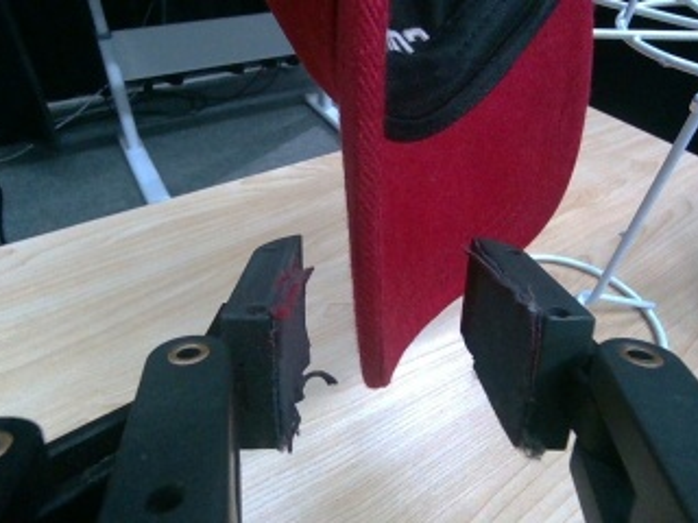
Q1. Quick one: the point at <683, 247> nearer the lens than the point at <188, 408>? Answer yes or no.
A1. No

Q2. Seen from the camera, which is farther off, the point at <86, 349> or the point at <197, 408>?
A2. The point at <86, 349>

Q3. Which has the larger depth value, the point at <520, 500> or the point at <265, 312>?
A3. The point at <520, 500>

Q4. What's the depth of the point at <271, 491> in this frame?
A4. 248 mm

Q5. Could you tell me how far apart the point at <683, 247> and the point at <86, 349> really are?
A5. 490 mm

